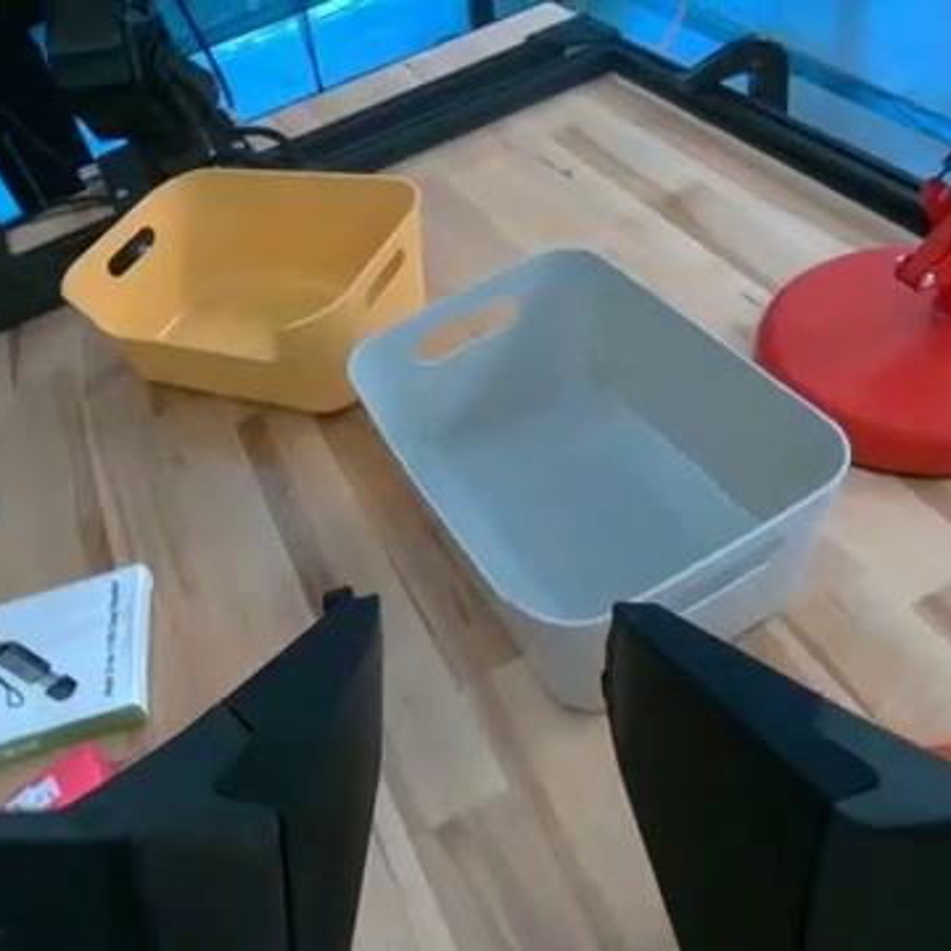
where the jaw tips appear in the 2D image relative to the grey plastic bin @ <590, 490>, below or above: Below
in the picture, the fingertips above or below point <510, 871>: Above
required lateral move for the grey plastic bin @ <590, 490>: Right
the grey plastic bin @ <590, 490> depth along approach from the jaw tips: 0.299 m
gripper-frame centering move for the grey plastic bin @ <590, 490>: Right: 0.071 m, then down: 0.098 m
